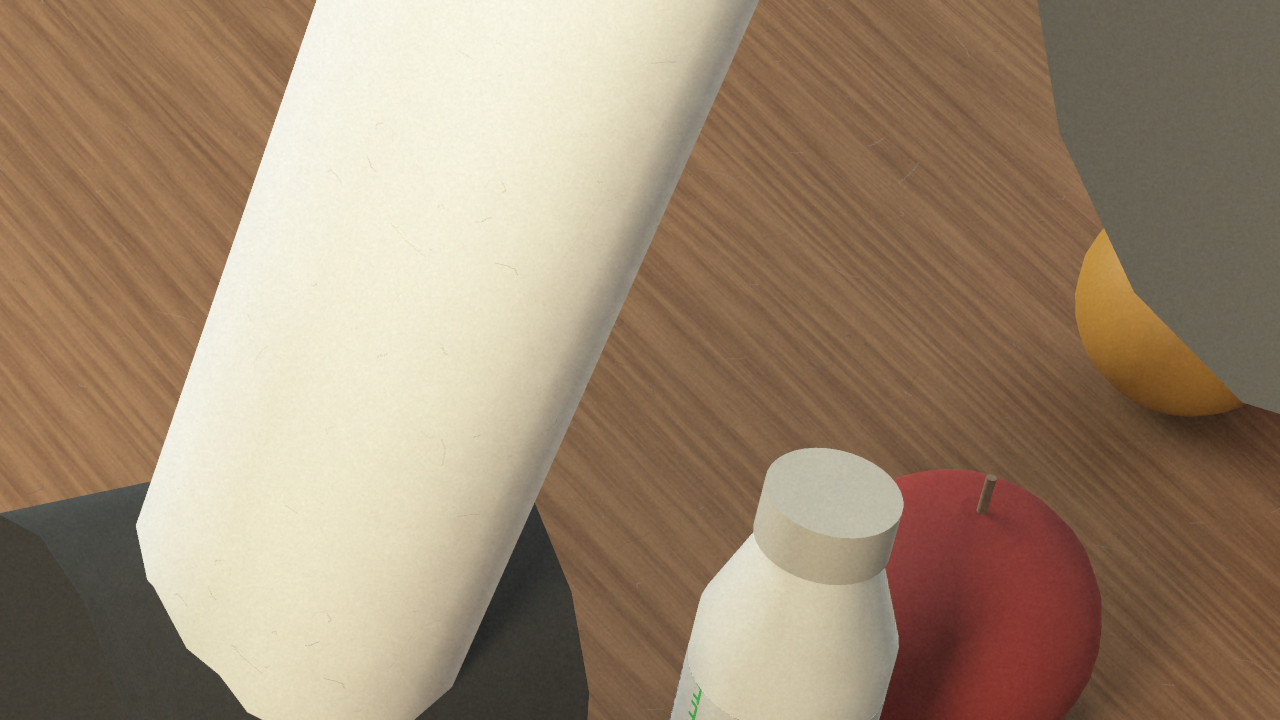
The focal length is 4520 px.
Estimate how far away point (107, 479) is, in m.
1.11
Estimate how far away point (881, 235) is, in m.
1.26
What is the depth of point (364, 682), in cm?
87.0
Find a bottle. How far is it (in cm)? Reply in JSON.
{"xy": [801, 601], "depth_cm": 95.9}
